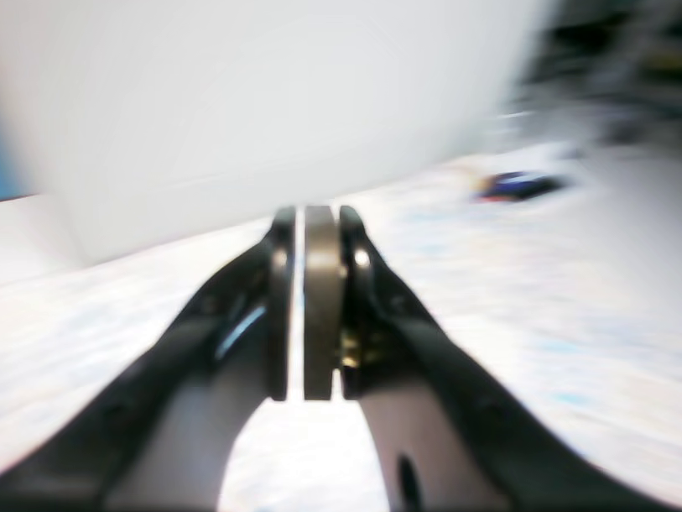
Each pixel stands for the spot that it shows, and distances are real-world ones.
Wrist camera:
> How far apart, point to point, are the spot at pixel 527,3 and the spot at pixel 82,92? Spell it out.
Six hundred one millimetres.
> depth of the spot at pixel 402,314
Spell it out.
Eighty-four millimetres.
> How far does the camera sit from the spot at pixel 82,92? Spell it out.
Four hundred twenty-nine millimetres.
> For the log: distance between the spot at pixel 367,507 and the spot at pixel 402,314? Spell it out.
Four hundred three millimetres.
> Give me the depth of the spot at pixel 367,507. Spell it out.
Four hundred twenty millimetres.
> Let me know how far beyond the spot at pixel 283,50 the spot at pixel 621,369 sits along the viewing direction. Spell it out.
Eighty millimetres.
